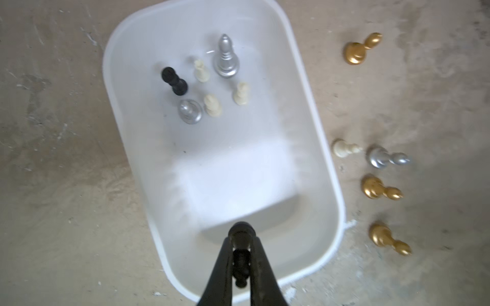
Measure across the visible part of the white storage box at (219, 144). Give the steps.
Real size ≈ 16.3 cm
Endpoints: (132, 171), (318, 115)
Apparent size = sqrt((318 - 132)^2 + (171 - 115)^2) = 194 px
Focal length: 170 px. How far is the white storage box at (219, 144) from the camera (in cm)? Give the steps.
Depth = focal length * real size / apparent size = 170 * 16.3 / 194 = 14.3 cm
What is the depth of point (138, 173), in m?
0.140
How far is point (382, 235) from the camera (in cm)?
20.9
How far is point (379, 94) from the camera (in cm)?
22.2
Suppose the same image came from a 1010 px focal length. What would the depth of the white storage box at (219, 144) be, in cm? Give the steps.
Depth = focal length * real size / apparent size = 1010 * 16.3 / 194 = 84.9 cm
